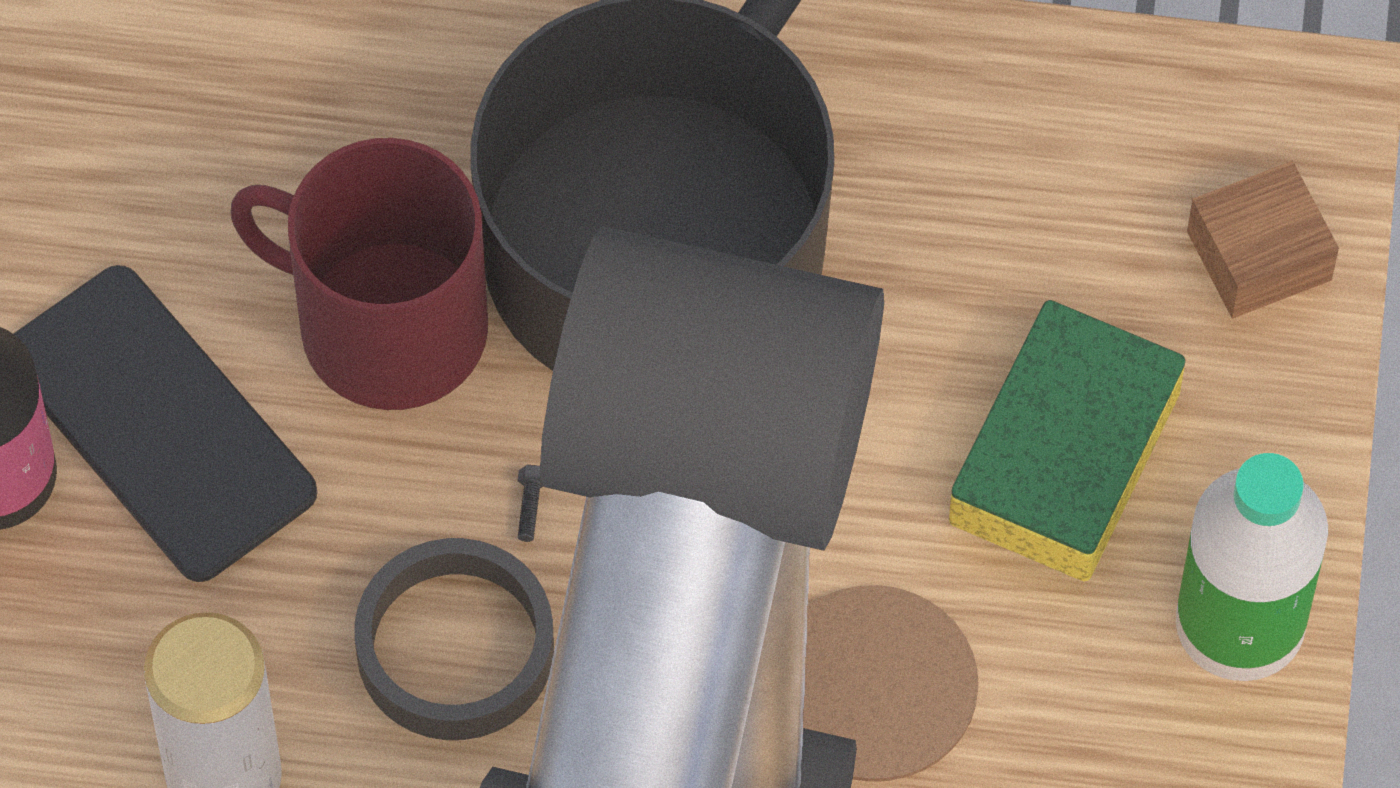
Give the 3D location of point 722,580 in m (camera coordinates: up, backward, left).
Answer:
(-0.067, -2.145, -0.008)

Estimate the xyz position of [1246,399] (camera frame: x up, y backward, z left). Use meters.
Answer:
(-0.003, -2.839, -0.259)

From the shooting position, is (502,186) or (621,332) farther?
(502,186)

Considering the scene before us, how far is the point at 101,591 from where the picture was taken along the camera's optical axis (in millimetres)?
2794

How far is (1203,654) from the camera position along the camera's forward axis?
9.074 ft

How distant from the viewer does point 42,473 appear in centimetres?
278.8

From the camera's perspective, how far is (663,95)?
290.3 cm

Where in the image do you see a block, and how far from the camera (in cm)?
(1262,239), 283.7 cm

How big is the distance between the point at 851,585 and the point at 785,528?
0.67m

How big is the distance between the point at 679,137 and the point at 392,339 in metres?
0.21

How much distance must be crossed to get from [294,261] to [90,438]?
0.471 ft

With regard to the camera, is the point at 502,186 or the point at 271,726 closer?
the point at 271,726

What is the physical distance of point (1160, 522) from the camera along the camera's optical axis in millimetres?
2811

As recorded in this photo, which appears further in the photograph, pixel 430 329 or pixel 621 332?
pixel 430 329

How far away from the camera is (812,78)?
280.5 cm

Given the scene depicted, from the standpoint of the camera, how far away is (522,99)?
9.344ft

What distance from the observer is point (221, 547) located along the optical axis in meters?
2.79

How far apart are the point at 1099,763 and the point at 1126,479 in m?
0.13
